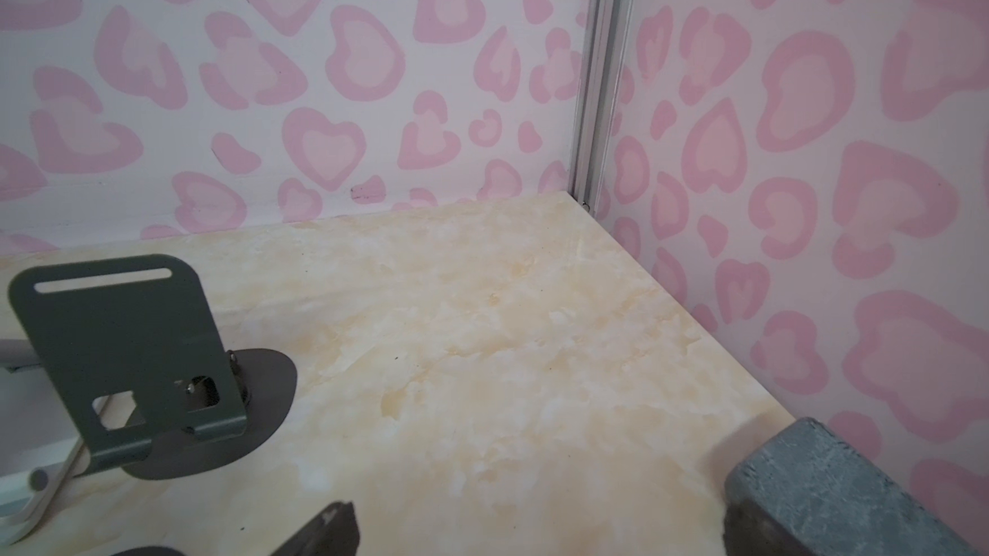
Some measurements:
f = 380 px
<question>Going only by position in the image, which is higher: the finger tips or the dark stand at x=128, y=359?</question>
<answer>the dark stand at x=128, y=359</answer>
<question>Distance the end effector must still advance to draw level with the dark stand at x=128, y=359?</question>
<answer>0.076 meters</answer>
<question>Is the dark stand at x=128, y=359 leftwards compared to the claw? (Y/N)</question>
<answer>Y</answer>
